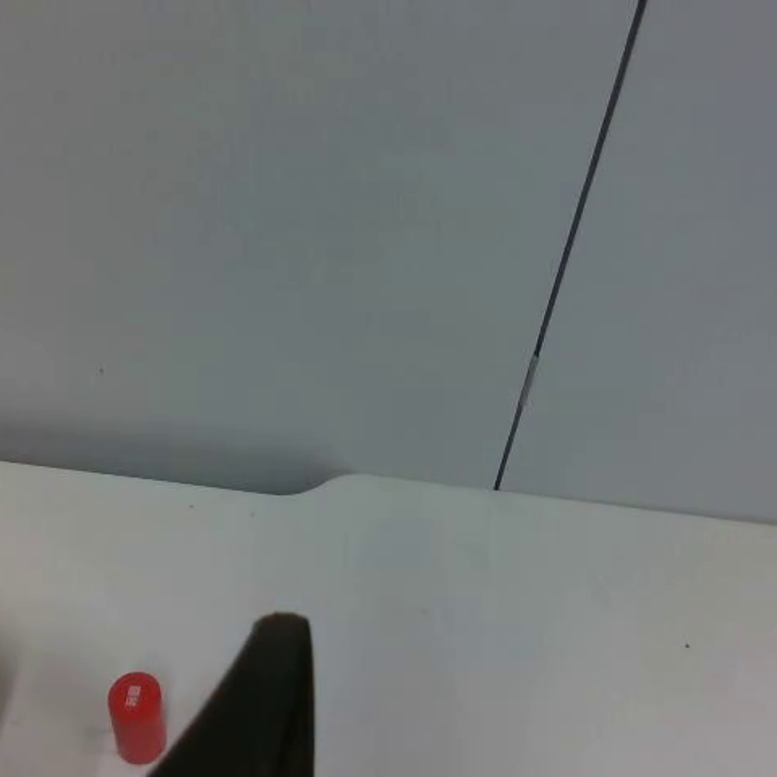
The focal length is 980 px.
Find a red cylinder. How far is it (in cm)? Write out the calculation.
Pixel: (138, 716)
Edges: (112, 723), (164, 714)
Apparent span = √((164 - 112)² + (723 - 714)²) = 53 px
True span ≈ 2.9 cm
Distance from the camera = focal length × true span / apparent span = 980 × 2.9 / 53 = 53.6 cm
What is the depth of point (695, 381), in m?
0.640
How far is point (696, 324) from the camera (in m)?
0.603
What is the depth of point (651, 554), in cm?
72.2
